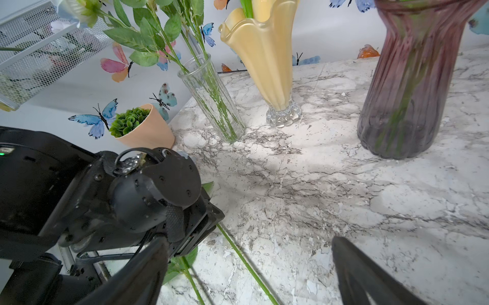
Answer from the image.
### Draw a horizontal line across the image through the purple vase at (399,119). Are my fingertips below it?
Yes.

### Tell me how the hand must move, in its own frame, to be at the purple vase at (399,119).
21.1 centimetres to the right, 2.0 centimetres up, 16.9 centimetres forward.

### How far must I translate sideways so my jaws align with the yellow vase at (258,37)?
1.8 centimetres to the right.

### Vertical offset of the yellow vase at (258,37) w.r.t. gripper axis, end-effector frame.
11.8 centimetres up.

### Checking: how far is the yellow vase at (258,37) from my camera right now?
About 26.8 centimetres.

